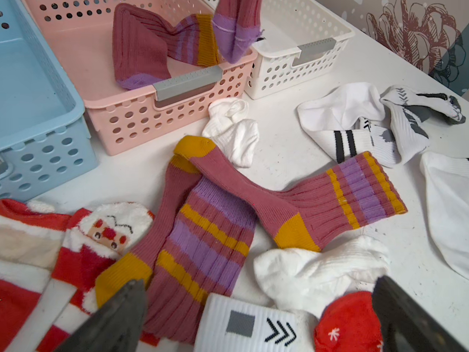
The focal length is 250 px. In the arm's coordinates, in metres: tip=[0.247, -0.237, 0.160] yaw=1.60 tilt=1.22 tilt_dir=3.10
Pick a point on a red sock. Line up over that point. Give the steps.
Red sock: pixel (236, 20)
Going straight down, the gripper lands at: (221, 340)
Gap right in the image ≈ -0.018 m (as if seen from straight overhead; perspective puts the point's pixel right of the landing spot)
Gap up in the image ≈ 0.227 m
Image right, in the arm's axes = (cos(yaw), sin(yaw)) = (cos(1.60), sin(1.60)) = (-0.029, 1.000)
Image up, in the arm's axes = (-sin(yaw), cos(yaw)) = (-1.000, -0.029)
Move = gap right × image right + gap up × image up = -0.018 × (-0.029, 1.000) + 0.227 × (-1.000, -0.029) = (-0.226, -0.025) m
Goal = tip + move = (0.247, -0.237) + (-0.226, -0.025) = (0.021, -0.262) m
Length of the move = √((-0.226)² + (-0.025)²) = 0.227 m
Lined up before the move (within 0.02 m)? 0.227 ≥ 0.02, so no
